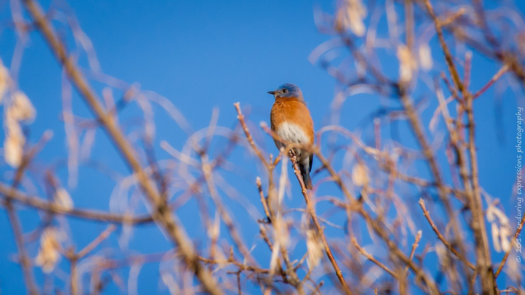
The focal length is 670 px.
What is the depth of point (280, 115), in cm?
89.3
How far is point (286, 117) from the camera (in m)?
0.890
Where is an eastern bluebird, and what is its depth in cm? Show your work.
Position in the image: (293, 125)
Endpoints: (282, 85), (310, 189)
Size in pixels = √((310 - 282)² + (189 - 85)²) = 108 px
Real size ≈ 14.5 cm
Distance from the camera = focal length · real size / size in pixels = 670 · 14.5 / 108 = 90.0 cm
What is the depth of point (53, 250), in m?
0.454
